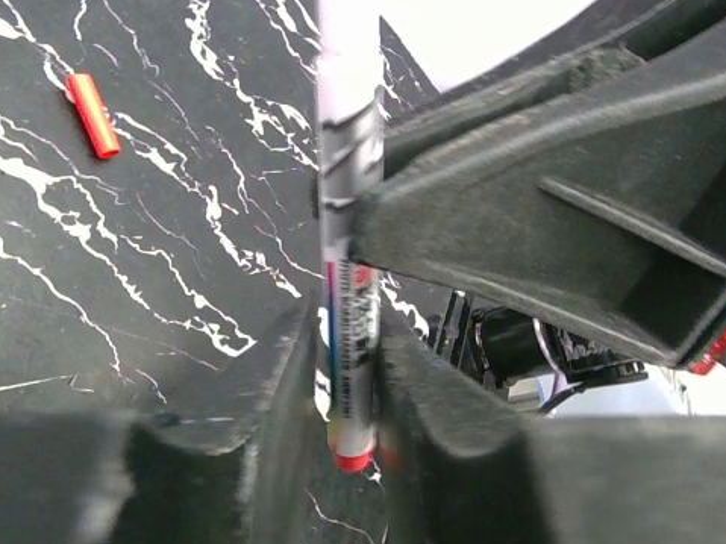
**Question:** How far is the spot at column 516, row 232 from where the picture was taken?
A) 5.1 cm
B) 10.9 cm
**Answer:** B) 10.9 cm

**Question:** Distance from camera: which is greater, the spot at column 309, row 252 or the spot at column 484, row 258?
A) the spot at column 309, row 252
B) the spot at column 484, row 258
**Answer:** A) the spot at column 309, row 252

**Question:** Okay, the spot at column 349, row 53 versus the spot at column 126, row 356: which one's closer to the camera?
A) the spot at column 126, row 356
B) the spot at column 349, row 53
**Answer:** B) the spot at column 349, row 53

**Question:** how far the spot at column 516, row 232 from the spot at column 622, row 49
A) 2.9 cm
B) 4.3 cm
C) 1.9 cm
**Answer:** B) 4.3 cm

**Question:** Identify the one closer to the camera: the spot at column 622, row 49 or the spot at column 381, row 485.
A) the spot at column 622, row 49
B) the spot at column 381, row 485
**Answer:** A) the spot at column 622, row 49

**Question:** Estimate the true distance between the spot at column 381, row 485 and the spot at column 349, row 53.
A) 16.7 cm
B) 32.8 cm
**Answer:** B) 32.8 cm

